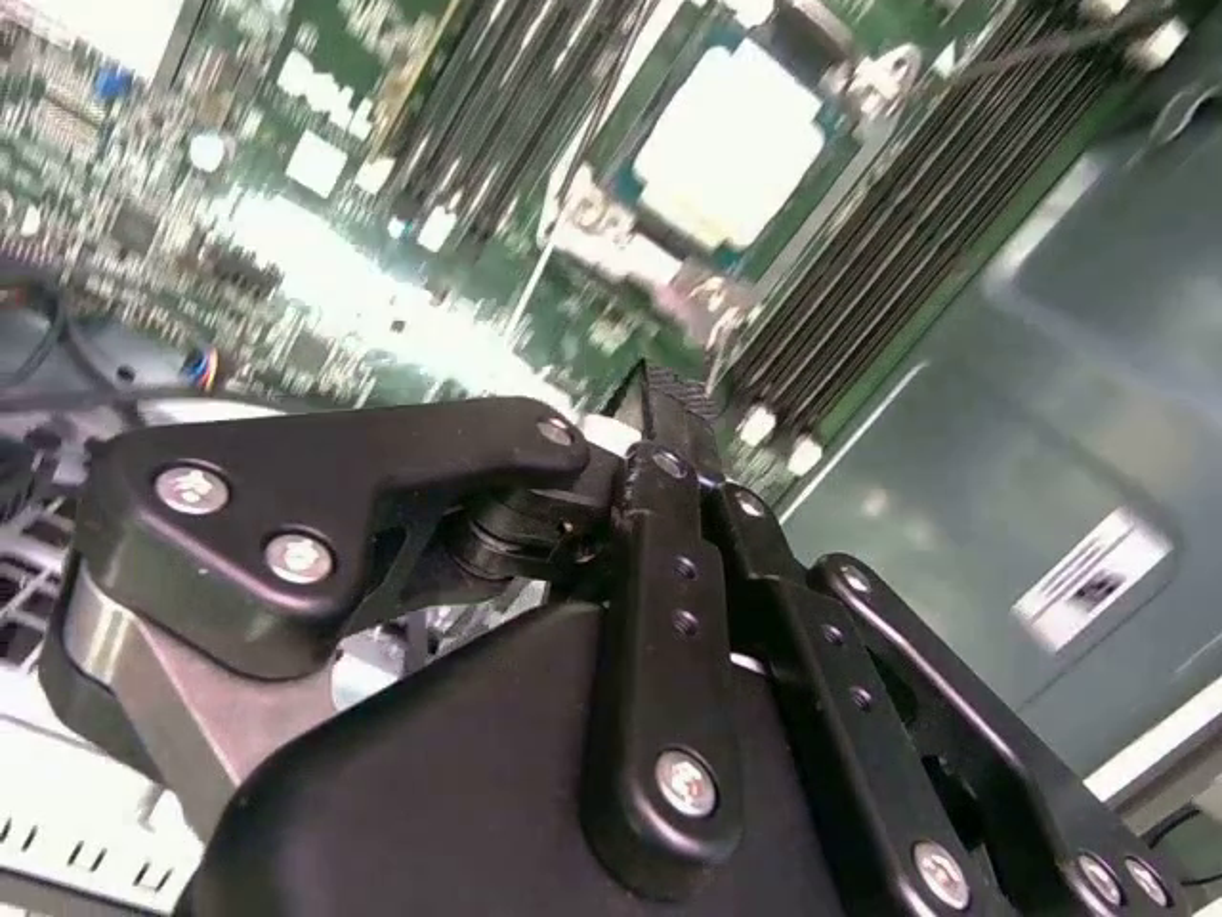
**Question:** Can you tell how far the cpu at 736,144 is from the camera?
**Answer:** Its depth is about 214 millimeters.

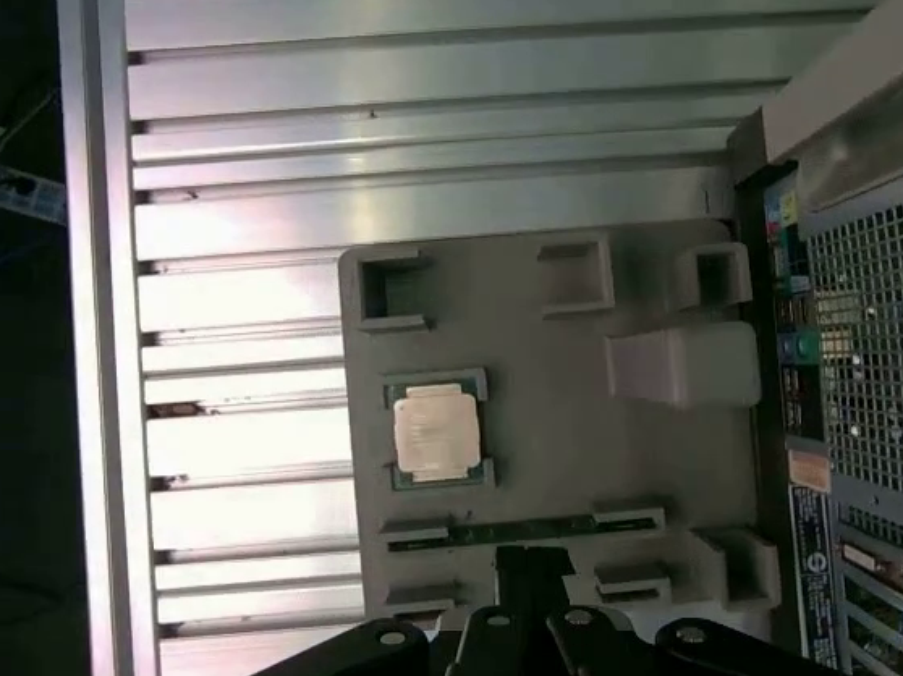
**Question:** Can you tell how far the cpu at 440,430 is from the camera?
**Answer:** Its depth is about 326 millimeters.

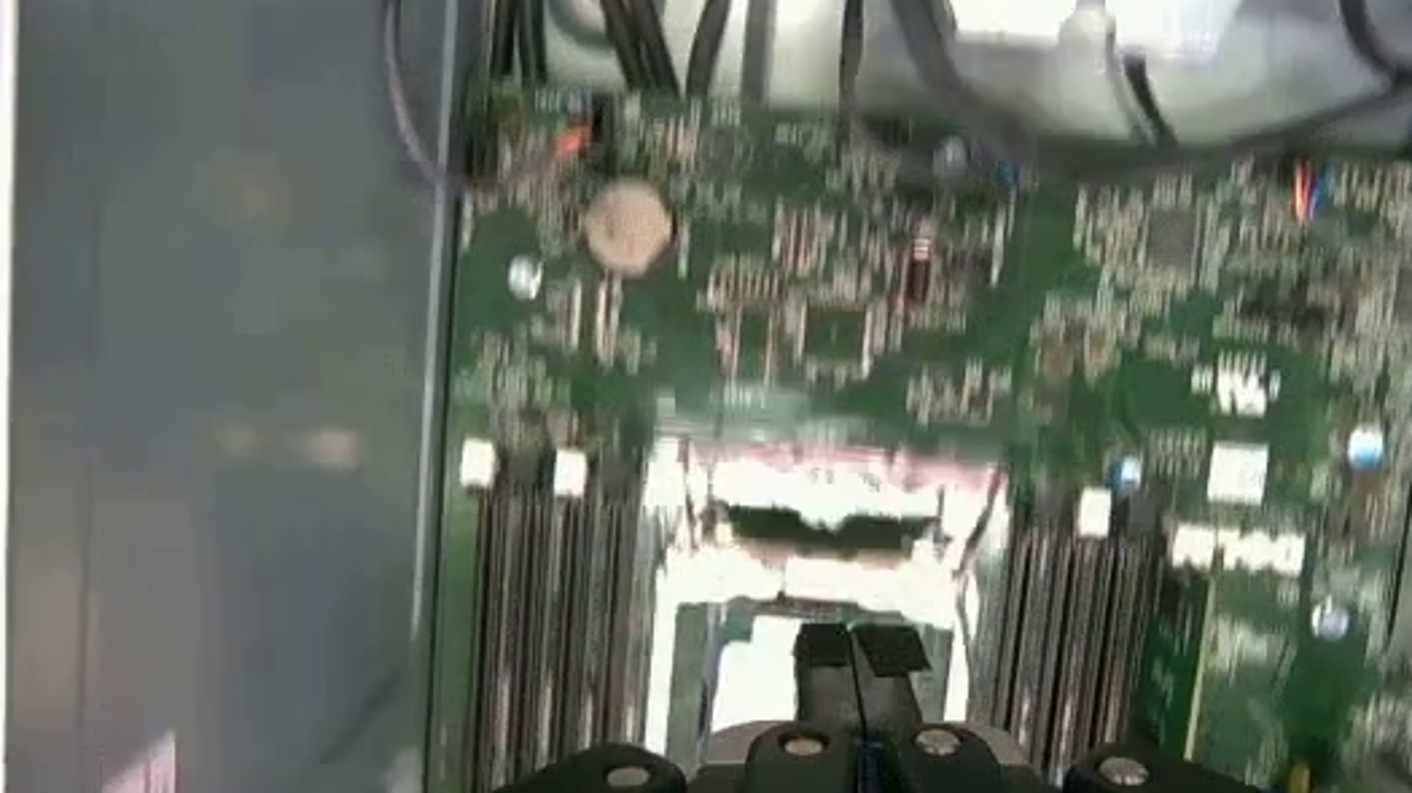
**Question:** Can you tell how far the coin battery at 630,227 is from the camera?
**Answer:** Its depth is about 242 millimeters.

